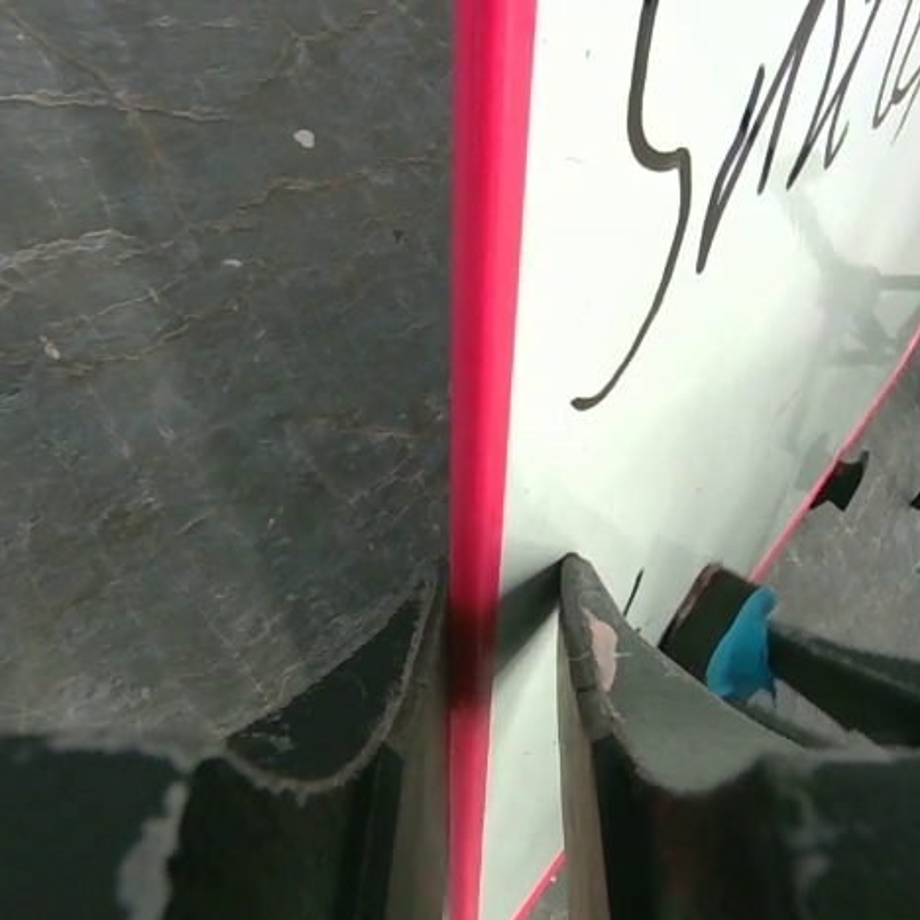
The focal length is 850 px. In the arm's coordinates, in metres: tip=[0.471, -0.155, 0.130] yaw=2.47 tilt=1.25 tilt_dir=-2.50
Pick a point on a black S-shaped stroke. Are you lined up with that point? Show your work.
Black S-shaped stroke: pixel (661, 162)
Where the gripper would land, going straight down: (250, 631)
Error right in the image ≈ -0.015 m (measured parallel to the ground, though from here the point appears right of the landing spot)
Error up in the image ≈ 0.047 m
Image right, in the arm's axes = (cos(yaw), sin(yaw)) = (cos(2.47), sin(2.47)) = (-0.783, 0.622)
Image up, in the arm's axes = (-sin(yaw), cos(yaw)) = (-0.622, -0.783)
Move = error right × image right + error up × image up = -0.015 × (-0.783, 0.622) + 0.047 × (-0.622, -0.783) = (-0.017, -0.046) m
New position = tip + move = (0.471, -0.155) + (-0.017, -0.046) = (0.454, -0.201) m
Distance to move = √((-0.017)² + (-0.046)²) = 0.049 m
Lined up (within 0.02 m)? 0.049 ≥ 0.02, so no
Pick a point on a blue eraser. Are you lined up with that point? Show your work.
Blue eraser: pixel (738, 669)
Where the gripper would land, going straight down: (250, 631)
Error right in the image ≈ 0.118 m
Error up in the image ≈ -0.011 m
Image right, in the arm's axes = (cos(yaw), sin(yaw)) = (cos(2.47), sin(2.47)) = (-0.783, 0.622)
Image up, in the arm's axes = (-sin(yaw), cos(yaw)) = (-0.622, -0.783)
Move = error right × image right + error up × image up = 0.118 × (-0.783, 0.622) + (-0.011) × (-0.622, -0.783) = (-0.086, 0.082) m
New position = tip + move = (0.471, -0.155) + (-0.086, 0.082) = (0.385, -0.073) m
Distance to move = √((-0.086)² + 0.082²) = 0.119 m
Lined up (within 0.02 m)? 0.119 ≥ 0.02, so no
